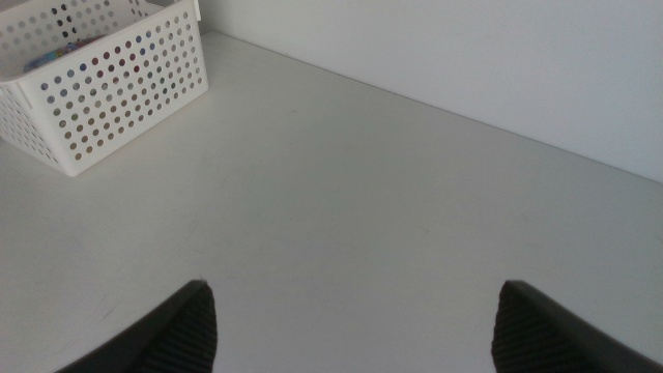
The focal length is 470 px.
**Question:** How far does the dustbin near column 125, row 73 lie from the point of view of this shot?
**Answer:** Roughly 22.2 inches.

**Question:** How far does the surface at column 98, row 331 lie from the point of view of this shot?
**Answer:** Roughly 16.1 inches.

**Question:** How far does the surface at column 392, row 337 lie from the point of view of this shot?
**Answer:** Roughly 15.5 inches.

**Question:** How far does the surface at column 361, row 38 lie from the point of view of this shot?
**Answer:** Roughly 26.0 inches.

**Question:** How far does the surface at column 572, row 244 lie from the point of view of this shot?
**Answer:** Roughly 18.2 inches.

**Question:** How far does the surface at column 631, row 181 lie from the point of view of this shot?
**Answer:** Roughly 20.7 inches.

